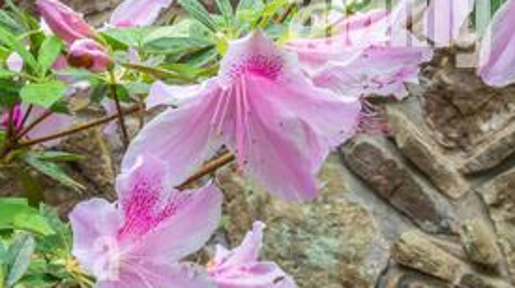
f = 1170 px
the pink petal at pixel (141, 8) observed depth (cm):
53
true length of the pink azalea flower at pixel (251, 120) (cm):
8
